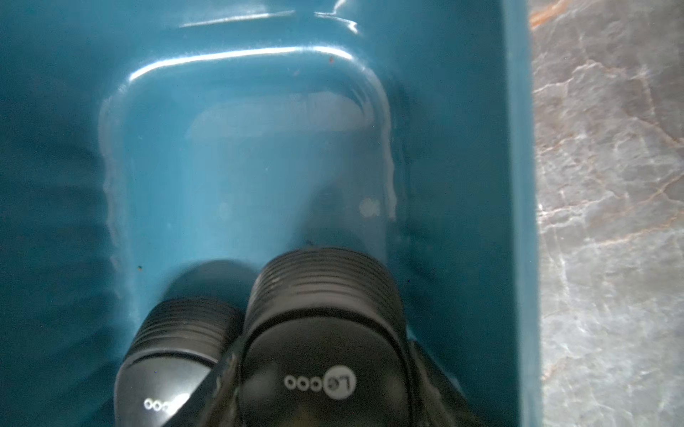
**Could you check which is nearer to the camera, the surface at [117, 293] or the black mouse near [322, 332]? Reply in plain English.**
Going with the black mouse near [322, 332].

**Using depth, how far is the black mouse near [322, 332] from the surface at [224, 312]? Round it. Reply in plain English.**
Best guess: 6 cm.

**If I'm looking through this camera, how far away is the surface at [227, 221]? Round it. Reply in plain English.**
Estimated at 12 cm.

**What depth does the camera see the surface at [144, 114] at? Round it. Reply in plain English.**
That's 11 cm.

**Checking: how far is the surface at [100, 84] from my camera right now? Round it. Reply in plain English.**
That's 10 cm.

